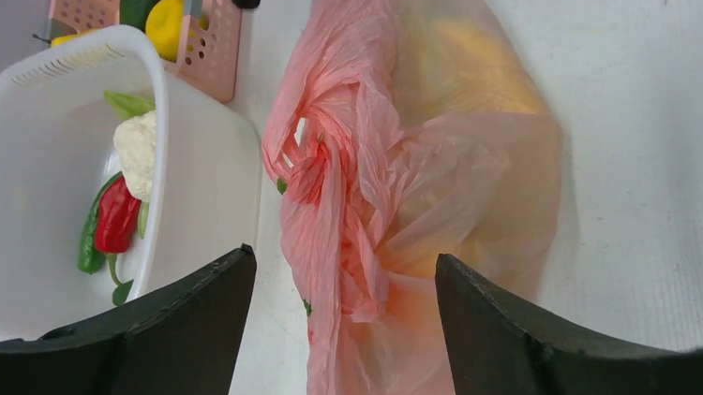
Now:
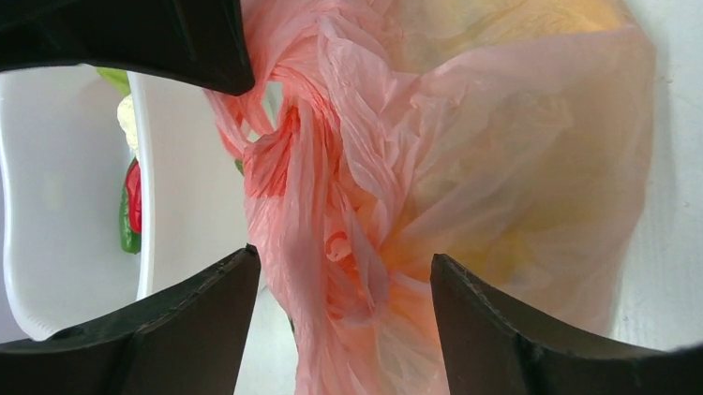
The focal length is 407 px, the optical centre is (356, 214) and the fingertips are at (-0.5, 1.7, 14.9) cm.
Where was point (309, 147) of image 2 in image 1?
[337, 170]
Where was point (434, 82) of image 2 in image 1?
[420, 134]
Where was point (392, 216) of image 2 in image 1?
[385, 225]
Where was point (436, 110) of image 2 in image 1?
[422, 153]
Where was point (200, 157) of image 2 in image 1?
[201, 178]
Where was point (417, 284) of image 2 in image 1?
[406, 279]
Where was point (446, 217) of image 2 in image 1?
[421, 225]
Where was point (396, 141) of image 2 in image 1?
[394, 170]
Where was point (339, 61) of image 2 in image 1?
[373, 107]
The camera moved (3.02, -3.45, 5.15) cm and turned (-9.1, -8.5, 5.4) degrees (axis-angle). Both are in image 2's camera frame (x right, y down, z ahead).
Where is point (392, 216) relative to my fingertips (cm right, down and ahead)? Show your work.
In image 1: (385, 225)
Lens distortion: small
With the camera's turn undone = (385, 225) rotated by (9.1, 8.5, -5.4) degrees = (445, 154)
Disparity in y = 154 − 216 = -62 px
Pixels from centre = 154 − 214 = -60 px
Depth = (focal length × move down − pixels from centre × move ahead) ÷ disparity = (407 × (-3.45) − (-60) × 5.15) ÷ (-62) = (-1404.15 − (-309)) ÷ (-62) = -1095.15 ÷ (-62) = 17.7 cm
Right of the camera = (x − centre x) × depth ÷ focal length = (392 − 356) × 17.7 ÷ 407 = 1.6 cm
Down from the camera = (y − centre y) × depth ÷ focal length = (216 − 214) × 17.7 ÷ 407 = 0.1 cm
Offset = (right, down, depth) − fingertips = (1.6, 0.1, 17.7) − (-0.5, 1.7, 14.9) = (2.1, -1.6, 2.8) cm
Between the fingers? no
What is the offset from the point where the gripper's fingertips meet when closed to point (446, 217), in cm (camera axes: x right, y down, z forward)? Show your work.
In image 1: (421, 225)
Lens distortion: small
With the camera's turn undone = (421, 225) rotated by (9.1, 8.5, -5.4) degrees = (484, 150)
Disparity in y = 150 − 217 = -67 px
Pixels from centre = 150 − 214 = -64 px
Depth = (focal length × move down − pixels from centre × move ahead) ÷ disparity = (407 × (-3.45) − (-64) × 5.15) ÷ (-67) = (-1404.15 − (-329.6)) ÷ (-67) = -1074.55 ÷ (-67) = 16.0 cm
Right of the camera = (x − centre x) × depth ÷ focal length = (446 − 356) × 16.0 ÷ 407 = 3.5 cm
Down from the camera = (y − centre y) × depth ÷ focal length = (217 − 214) × 16.0 ÷ 407 = 0.1 cm
Offset = (right, down, depth) − fingertips = (3.5, 0.1, 16.0) − (-0.5, 1.7, 14.9) = (4.0, -1.6, 1.1) cm
Between the fingers? no
